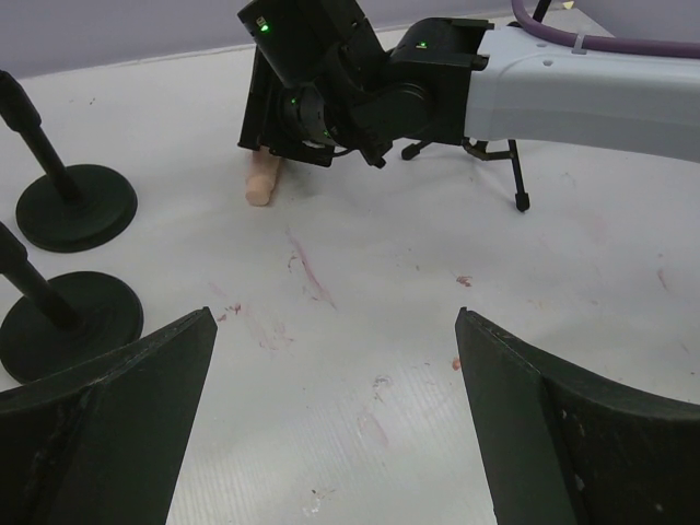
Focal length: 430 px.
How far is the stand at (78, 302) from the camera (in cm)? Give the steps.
Actual size ~ 9.9 cm
Edge pixels: (18, 302), (139, 302)
Apparent size = 139 - 18 = 121 px
Distance from the camera = focal length * actual size / apparent size = 430 * 9.9 / 121 = 35.2 cm
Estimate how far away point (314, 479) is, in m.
0.327
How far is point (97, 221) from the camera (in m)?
0.422
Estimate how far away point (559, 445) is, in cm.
7.7
